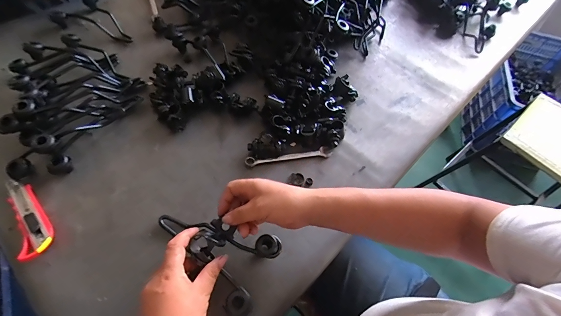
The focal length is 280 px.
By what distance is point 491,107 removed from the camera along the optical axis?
51.47 inches

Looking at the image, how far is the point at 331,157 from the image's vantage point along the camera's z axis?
547 mm

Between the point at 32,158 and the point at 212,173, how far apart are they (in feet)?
1.011

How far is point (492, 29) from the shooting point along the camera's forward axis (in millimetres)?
731

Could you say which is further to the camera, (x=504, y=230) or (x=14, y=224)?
(x=14, y=224)

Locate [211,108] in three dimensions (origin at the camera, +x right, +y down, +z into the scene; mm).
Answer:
(-141, -103, 593)

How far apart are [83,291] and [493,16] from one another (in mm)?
1144

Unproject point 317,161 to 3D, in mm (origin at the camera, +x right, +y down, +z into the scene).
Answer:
(71, 6, 538)

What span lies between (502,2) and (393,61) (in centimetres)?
42.2

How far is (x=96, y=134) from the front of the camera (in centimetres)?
55.3

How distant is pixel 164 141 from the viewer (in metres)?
0.561

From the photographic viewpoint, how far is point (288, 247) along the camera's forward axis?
456mm

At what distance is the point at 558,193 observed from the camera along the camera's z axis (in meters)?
1.018

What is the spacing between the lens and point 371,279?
516 mm

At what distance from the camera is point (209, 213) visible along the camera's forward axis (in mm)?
480

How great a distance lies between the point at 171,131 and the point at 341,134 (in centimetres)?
33.4

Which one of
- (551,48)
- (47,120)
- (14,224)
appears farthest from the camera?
(551,48)

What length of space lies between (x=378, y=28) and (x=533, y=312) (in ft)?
2.325

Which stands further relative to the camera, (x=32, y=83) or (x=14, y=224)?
(x=32, y=83)

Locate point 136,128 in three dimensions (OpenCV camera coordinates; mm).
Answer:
(-280, -57, 565)

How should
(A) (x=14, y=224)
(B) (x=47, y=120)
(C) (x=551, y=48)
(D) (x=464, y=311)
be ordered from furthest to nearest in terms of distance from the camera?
(C) (x=551, y=48)
(B) (x=47, y=120)
(A) (x=14, y=224)
(D) (x=464, y=311)

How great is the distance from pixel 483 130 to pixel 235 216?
1.406 m
